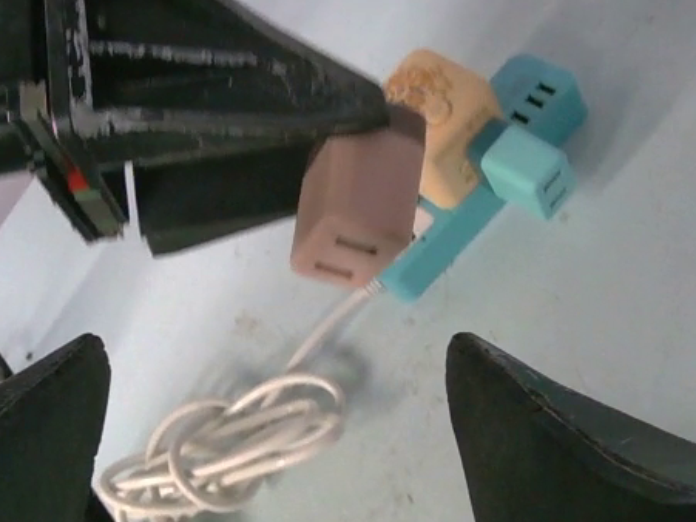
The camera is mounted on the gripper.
Which 3D move takes the plug located at 442,90 to the teal block located at 528,172, stated as camera left/right, up/down and forward/back distances?
Options: 1.4 inches to the left; 1.7 inches up; 0.8 inches back | 1.4 inches to the right; 1.7 inches up; 0.8 inches back | 1.4 inches to the right; 1.7 inches down; 0.8 inches back | 1.4 inches to the left; 1.7 inches down; 0.8 inches back
1.4 inches to the right; 1.7 inches down; 0.8 inches back

Suppose the fingers open to 3 inches. Is the teal block located at 528,172 narrow enough to slip between them?
Options: No | Yes
Yes

